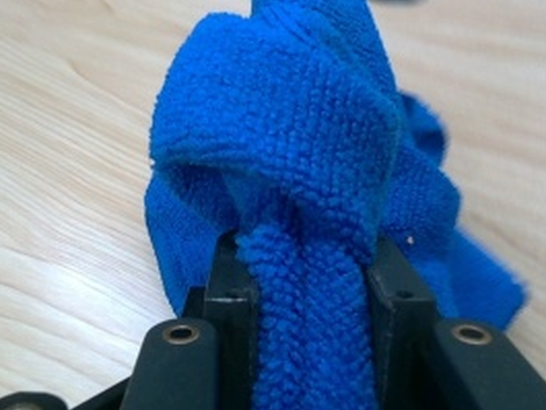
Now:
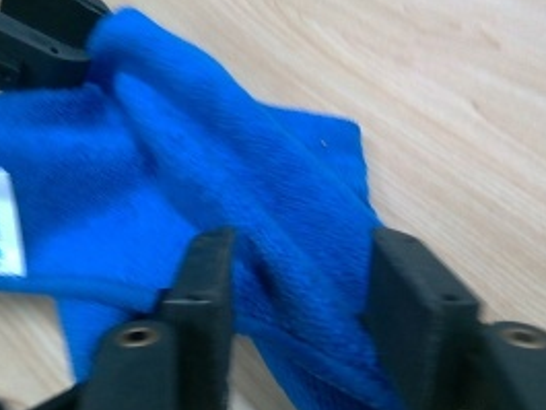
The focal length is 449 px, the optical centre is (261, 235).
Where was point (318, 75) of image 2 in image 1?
out of view
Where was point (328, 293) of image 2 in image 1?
moved
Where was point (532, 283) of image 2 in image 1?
[77, 203]
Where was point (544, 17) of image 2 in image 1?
out of view
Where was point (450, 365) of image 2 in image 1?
on the gripper
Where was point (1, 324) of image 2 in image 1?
out of view
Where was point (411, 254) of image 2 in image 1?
on the gripper
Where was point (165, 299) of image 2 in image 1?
on the gripper
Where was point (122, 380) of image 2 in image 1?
on the gripper
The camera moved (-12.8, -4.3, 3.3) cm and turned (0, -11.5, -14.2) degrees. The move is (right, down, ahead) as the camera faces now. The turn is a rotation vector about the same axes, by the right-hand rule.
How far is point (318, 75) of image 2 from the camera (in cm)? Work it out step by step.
In image 1: out of view, so can't triangulate
Depth by eye: about 23.2 cm
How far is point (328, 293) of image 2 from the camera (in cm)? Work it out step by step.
In image 1: it moved, so can't triangulate
Depth by eye: about 11.3 cm
